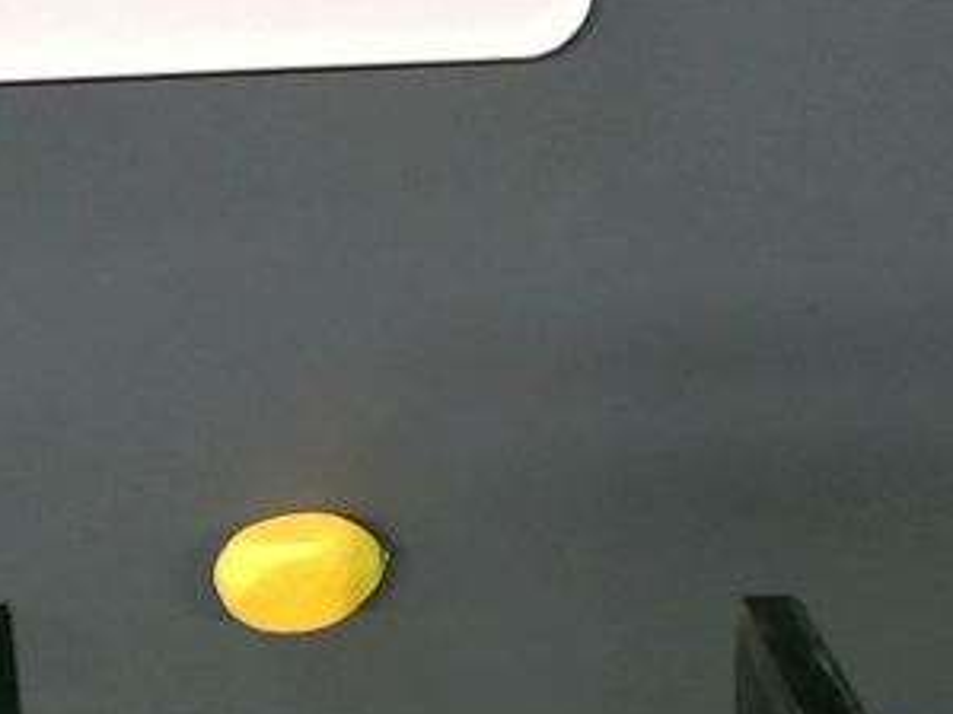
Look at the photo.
> I want to know how far the lemon at x=298, y=568 is from the camera. Report lengths in cm. Tell me briefly.
Maybe 60.7 cm.
> Judging by the image, how wide do you think the lemon at x=298, y=568 is in cm? Tell me briefly.
Maybe 5.7 cm.
> Measure the lemon at x=298, y=568 for me, longest side. Report lengths in cm. Tell me briefly.
around 8.6 cm
